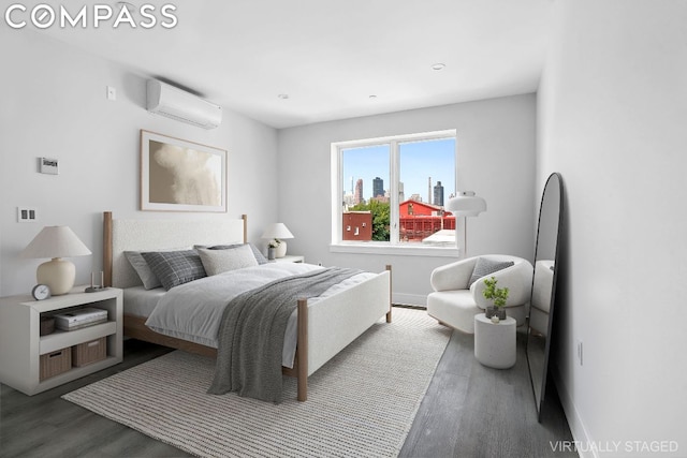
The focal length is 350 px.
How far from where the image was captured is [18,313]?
235 cm

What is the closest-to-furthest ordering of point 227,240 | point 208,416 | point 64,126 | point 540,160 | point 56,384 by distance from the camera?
point 208,416 < point 56,384 < point 64,126 < point 540,160 < point 227,240

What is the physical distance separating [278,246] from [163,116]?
7.09 feet

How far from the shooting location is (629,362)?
121 cm

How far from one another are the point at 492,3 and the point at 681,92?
1.90 m

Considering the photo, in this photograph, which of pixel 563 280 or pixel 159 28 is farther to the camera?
pixel 159 28

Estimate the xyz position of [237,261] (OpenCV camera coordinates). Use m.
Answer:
(-1.11, 0.34, 3.66)

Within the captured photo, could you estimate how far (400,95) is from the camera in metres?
4.15

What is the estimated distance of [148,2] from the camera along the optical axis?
2.40 m

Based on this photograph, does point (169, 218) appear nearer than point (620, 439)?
No

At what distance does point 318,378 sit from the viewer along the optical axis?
8.42 ft

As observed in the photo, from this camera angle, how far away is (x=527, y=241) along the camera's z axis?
412cm

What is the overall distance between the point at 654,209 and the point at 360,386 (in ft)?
6.50

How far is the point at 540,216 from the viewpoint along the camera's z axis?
113 inches

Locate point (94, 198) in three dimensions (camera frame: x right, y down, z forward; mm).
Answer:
(-2233, -270, 3145)

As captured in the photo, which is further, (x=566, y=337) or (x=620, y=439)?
(x=566, y=337)

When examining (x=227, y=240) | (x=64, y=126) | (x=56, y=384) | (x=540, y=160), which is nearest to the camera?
(x=56, y=384)

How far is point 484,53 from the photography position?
310 centimetres

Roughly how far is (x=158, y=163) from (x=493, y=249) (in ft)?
12.9

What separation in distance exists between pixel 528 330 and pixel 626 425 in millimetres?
1438

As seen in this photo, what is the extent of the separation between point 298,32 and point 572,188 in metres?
2.26

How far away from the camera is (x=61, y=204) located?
114 inches

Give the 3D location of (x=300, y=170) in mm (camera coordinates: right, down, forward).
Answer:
(-677, -919, 5445)
